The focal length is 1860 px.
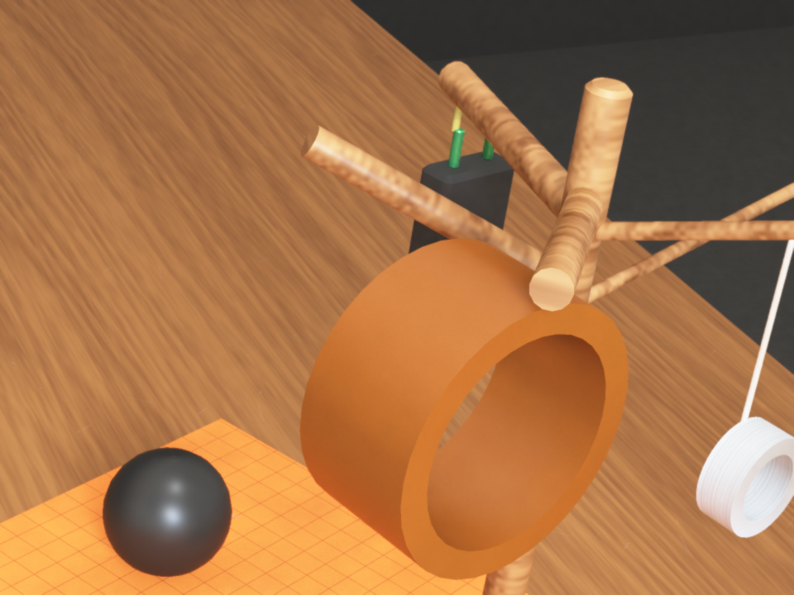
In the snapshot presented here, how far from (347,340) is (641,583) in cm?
35.9

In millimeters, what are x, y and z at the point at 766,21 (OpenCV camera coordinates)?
(803, -600, 4034)

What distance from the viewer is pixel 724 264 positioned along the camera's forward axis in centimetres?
290.9

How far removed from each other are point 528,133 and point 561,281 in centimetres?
14.8

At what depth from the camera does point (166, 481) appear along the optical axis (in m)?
0.794

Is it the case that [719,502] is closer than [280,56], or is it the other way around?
[719,502]

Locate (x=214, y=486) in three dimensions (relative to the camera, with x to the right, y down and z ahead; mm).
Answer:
(-79, 82, 805)

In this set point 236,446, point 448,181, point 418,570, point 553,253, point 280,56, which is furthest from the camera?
point 280,56

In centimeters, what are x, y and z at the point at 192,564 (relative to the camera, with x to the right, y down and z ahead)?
(-8.9, 11.6, 80.4)

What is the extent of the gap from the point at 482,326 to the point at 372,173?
97 millimetres

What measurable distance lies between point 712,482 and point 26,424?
34.7 cm

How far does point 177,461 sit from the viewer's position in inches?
31.61

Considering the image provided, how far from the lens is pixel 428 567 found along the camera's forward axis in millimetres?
568

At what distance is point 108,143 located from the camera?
1.238 metres

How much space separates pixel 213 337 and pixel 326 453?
462mm

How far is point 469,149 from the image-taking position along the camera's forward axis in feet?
4.330

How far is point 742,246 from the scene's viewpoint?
117.39 inches

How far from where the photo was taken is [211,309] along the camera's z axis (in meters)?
1.052

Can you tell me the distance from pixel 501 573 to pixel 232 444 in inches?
10.23

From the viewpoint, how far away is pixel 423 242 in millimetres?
738

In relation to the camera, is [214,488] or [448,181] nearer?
[448,181]

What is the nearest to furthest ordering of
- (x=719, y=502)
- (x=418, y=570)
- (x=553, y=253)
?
(x=553, y=253) → (x=719, y=502) → (x=418, y=570)

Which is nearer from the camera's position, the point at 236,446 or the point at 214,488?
the point at 214,488
